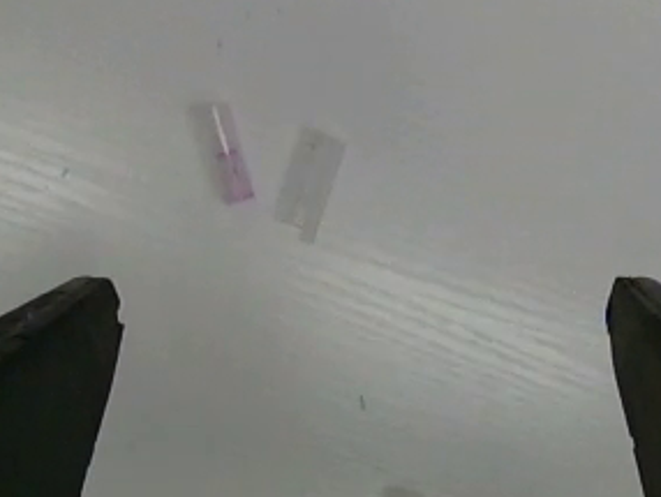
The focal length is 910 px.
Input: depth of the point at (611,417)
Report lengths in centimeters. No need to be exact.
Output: It's roughly 41 centimeters from the lens.
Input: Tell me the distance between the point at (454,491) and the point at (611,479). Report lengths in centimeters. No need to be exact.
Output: Roughly 8 centimeters in a straight line.
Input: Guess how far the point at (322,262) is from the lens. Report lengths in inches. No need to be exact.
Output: Its depth is about 15 inches.
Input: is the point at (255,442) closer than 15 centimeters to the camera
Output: no
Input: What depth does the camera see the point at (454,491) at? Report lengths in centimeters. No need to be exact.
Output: The depth is 39 centimeters.
